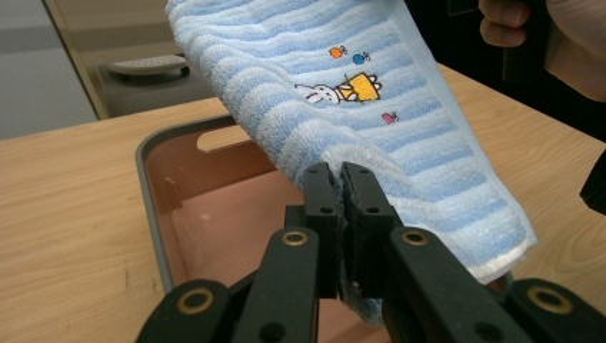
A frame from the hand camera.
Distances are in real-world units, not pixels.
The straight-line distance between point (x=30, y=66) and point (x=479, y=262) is 56.4 in.
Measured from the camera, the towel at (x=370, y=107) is 7.4 in away.
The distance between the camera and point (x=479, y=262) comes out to 5.7 in.
